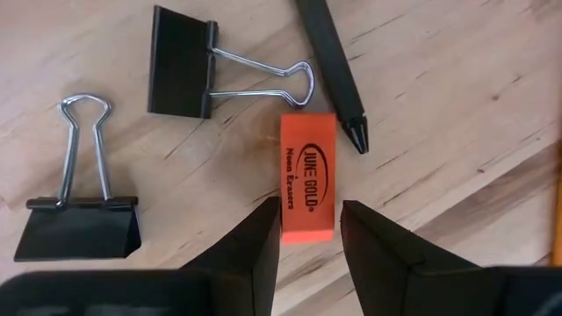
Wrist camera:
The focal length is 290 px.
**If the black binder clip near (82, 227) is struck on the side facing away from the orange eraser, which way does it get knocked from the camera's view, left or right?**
Right.

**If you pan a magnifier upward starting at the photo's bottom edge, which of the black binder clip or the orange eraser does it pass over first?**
The black binder clip.

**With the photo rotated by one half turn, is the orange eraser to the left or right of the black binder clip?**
Left.

